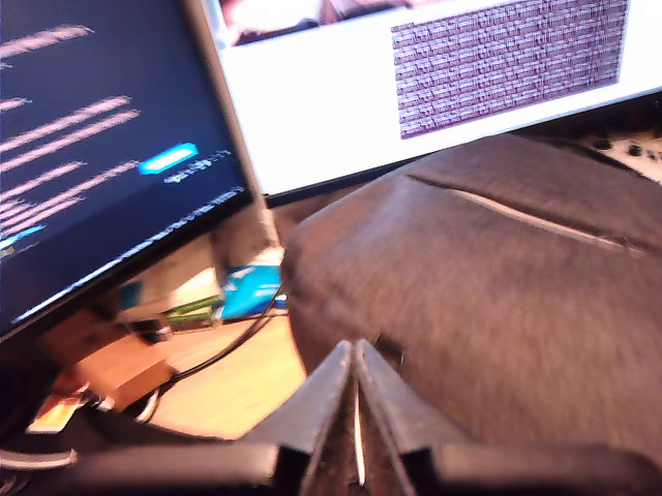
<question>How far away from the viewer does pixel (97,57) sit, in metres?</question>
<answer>0.360 metres</answer>
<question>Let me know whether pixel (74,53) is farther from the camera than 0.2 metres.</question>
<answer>yes</answer>
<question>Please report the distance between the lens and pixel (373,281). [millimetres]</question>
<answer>299 millimetres</answer>
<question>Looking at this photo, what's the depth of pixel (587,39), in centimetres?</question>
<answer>51.0 centimetres</answer>
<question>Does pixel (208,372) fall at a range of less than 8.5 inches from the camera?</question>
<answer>no</answer>
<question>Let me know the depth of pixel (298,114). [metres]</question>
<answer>0.468 metres</answer>
